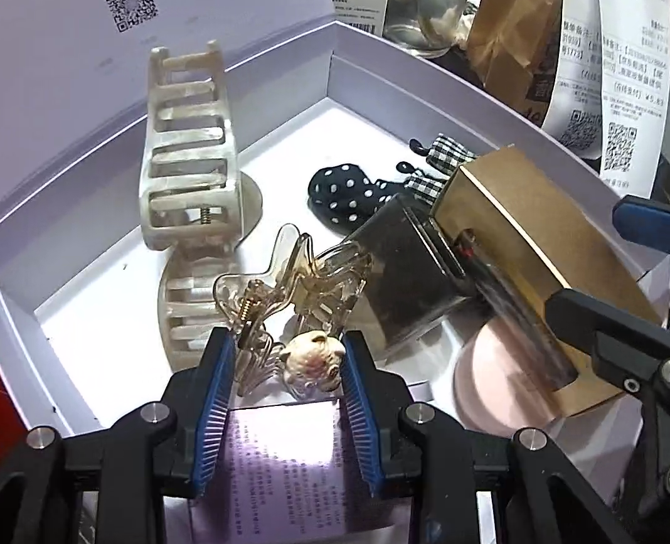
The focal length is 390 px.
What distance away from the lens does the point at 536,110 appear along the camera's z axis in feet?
0.759

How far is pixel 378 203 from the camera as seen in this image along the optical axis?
164mm

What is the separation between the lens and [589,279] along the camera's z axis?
0.368ft

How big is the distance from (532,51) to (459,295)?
0.181 meters

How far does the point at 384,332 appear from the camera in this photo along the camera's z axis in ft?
0.458

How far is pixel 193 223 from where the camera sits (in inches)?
4.64

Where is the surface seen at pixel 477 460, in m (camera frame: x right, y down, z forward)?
(0.032, 0.041, 0.072)

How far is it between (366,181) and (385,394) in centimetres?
10.7

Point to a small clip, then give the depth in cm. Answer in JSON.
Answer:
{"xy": [317, 356], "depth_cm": 10.5}

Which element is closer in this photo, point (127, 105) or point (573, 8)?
point (127, 105)

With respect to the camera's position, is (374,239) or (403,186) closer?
(374,239)

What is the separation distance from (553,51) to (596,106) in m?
0.044

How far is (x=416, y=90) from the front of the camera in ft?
0.612

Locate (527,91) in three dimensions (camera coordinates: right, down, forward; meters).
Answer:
(0.136, -0.117, 0.219)

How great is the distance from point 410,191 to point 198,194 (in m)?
0.094

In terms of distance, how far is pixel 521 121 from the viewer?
16.0 centimetres

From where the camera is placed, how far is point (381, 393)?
3.59 inches

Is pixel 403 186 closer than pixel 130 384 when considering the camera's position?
No
